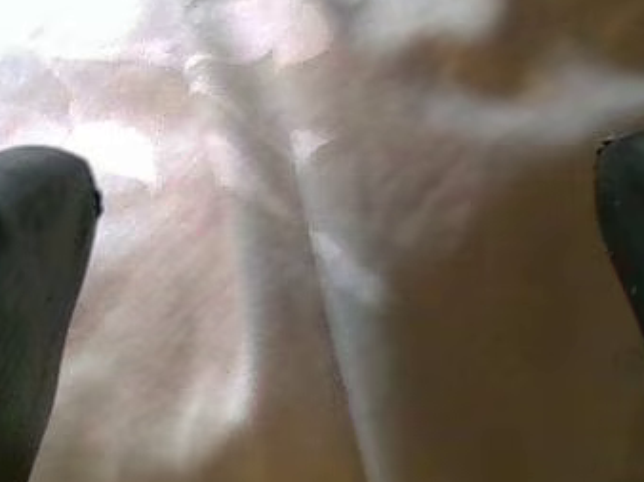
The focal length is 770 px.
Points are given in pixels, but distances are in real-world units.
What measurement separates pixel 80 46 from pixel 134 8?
15mm

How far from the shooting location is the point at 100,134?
0.174m

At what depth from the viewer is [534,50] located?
0.474 feet

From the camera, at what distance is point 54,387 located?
9.4cm

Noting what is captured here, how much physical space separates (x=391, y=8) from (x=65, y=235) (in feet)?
0.274

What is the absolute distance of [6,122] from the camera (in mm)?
181

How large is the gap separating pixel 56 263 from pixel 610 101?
0.105 m

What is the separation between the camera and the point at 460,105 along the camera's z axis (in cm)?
14.4

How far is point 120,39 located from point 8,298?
11.0 cm

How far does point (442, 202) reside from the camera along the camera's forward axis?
143 millimetres

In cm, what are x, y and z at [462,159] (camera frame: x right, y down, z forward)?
(2.6, -1.5, 14.2)

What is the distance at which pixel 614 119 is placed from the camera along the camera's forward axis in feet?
0.466

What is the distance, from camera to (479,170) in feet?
0.465

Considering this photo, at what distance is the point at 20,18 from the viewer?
7.15 inches

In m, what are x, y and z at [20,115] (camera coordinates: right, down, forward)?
(-0.071, -0.029, 0.181)

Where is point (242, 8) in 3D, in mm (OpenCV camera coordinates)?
(-16, -47, 157)
